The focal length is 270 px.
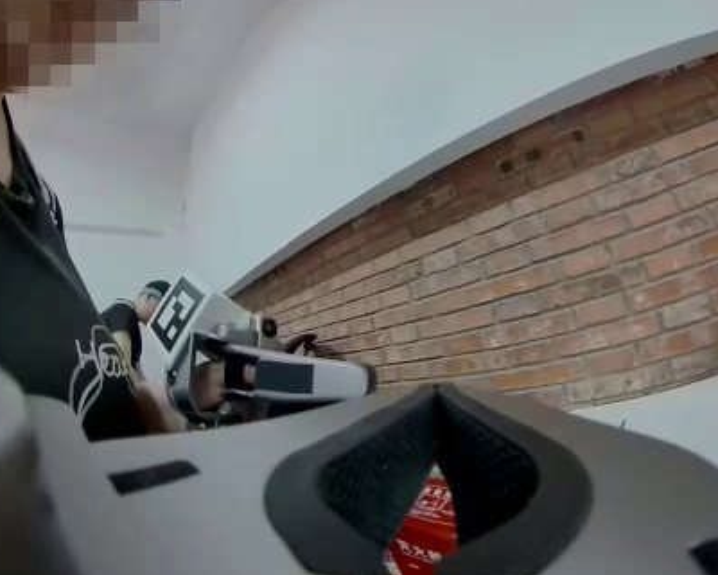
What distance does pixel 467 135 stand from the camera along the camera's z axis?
0.52 m

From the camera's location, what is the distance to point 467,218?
668mm

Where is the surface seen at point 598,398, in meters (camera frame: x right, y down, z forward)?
(0.524, 0.279, 0.451)

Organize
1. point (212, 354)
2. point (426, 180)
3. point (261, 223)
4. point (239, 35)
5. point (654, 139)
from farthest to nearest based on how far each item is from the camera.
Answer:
point (239, 35) → point (261, 223) → point (426, 180) → point (654, 139) → point (212, 354)

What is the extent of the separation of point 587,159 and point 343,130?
2.361ft

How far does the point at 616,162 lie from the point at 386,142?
0.59m

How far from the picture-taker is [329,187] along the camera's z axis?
85.4 cm

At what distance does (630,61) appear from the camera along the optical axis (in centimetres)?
24.1

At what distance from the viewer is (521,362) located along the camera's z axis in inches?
23.12

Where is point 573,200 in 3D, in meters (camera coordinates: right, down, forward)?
(0.480, -0.193, 0.467)

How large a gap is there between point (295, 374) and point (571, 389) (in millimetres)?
641

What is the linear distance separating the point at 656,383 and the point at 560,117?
67.9cm

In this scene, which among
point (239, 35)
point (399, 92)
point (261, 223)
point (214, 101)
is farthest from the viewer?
point (214, 101)

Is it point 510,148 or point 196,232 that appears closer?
point 510,148

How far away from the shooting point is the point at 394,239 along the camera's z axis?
33.77 inches

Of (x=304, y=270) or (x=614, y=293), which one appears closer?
(x=614, y=293)

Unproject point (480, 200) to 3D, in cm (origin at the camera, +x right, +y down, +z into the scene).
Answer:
(31.3, -22.9, 63.8)

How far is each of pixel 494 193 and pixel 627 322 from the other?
0.45m

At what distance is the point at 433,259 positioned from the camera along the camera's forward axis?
75.5 cm

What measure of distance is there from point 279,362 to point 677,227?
0.72 m

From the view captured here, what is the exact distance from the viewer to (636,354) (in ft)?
1.28

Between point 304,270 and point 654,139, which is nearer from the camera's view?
point 654,139

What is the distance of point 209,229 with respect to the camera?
5.927 ft
